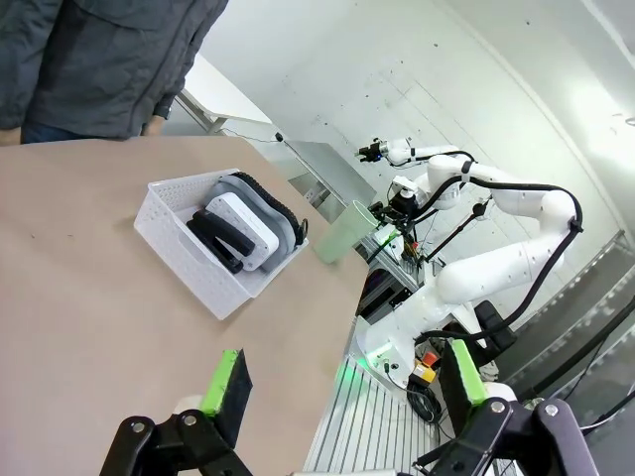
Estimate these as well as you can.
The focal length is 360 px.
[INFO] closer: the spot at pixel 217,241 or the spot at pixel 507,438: spot at pixel 507,438
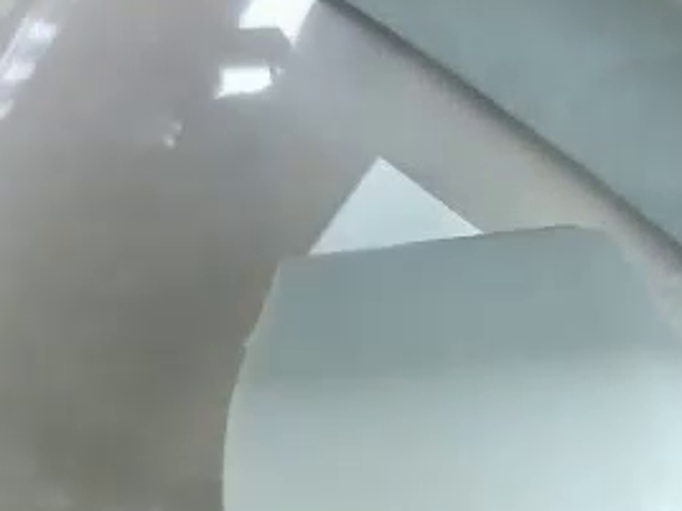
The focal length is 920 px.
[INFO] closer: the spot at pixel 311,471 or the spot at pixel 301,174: spot at pixel 311,471
